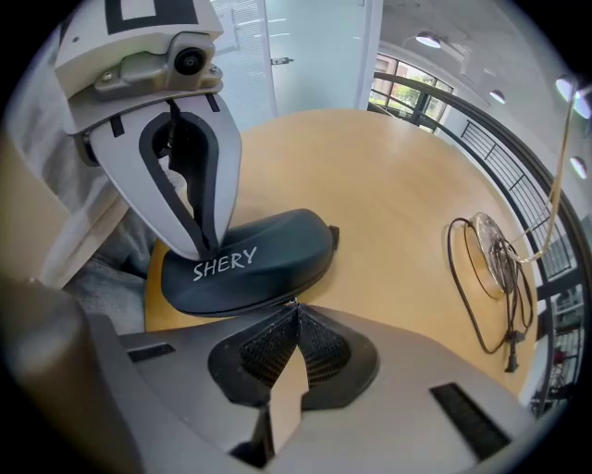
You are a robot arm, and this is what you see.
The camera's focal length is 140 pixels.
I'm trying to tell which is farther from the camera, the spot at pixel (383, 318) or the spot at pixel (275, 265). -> spot at pixel (383, 318)
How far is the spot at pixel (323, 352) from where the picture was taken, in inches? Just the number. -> 2.7
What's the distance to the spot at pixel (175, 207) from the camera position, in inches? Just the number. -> 2.4
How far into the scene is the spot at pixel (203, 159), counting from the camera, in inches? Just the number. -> 2.9
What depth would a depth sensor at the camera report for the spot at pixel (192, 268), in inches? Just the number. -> 3.3
